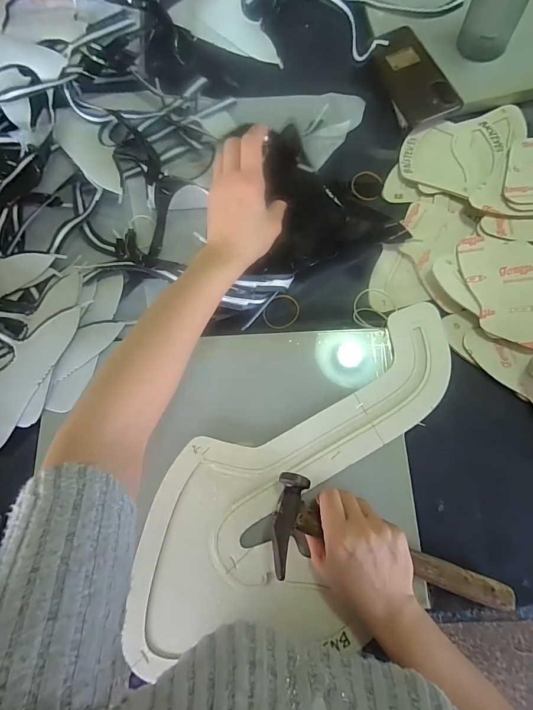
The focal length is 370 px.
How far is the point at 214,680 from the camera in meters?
0.22

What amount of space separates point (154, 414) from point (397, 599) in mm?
264

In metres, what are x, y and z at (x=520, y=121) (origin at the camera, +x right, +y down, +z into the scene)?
(0.350, -0.321, 0.508)

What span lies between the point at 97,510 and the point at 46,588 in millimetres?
50

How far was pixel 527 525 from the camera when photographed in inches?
15.35

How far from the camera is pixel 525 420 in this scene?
1.358 ft

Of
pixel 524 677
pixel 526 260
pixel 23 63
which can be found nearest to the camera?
pixel 526 260

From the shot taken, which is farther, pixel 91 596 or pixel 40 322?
pixel 40 322

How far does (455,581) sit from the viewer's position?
35.0cm

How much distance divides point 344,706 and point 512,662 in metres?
1.11

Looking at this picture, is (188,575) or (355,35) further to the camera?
(355,35)

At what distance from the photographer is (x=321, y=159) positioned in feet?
1.70

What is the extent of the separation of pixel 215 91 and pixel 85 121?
19.9 cm

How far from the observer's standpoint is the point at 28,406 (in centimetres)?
41.6

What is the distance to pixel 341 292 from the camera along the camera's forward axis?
46.5cm

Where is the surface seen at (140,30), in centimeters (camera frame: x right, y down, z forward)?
(-19.7, -50.7, 57.6)

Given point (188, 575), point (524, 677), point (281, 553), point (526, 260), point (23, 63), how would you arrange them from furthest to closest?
point (524, 677)
point (23, 63)
point (526, 260)
point (188, 575)
point (281, 553)

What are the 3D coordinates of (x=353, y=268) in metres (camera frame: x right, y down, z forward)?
(0.110, -0.110, 0.468)

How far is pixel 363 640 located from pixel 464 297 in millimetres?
375

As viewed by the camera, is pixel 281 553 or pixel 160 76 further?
pixel 160 76

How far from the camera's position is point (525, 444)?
409mm

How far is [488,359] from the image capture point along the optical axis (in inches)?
16.92

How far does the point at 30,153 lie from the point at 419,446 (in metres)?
0.64
